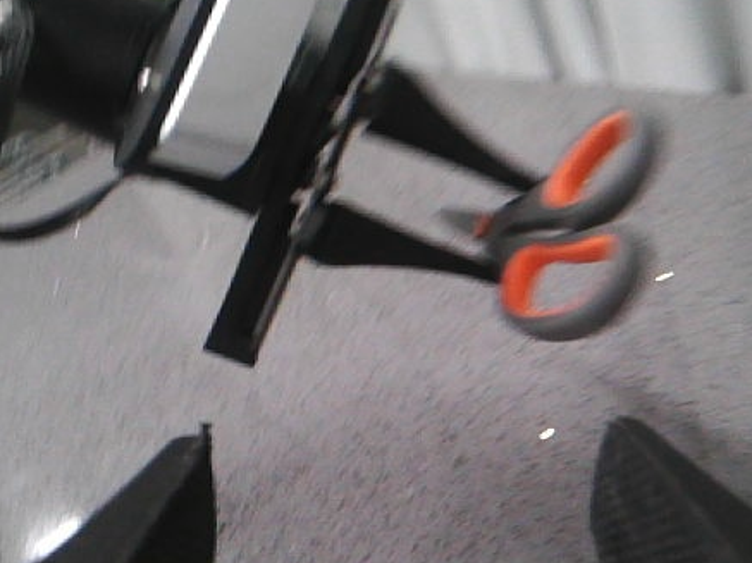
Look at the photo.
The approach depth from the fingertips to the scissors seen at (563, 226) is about eighteen centimetres.
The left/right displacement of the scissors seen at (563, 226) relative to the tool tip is six centimetres right.
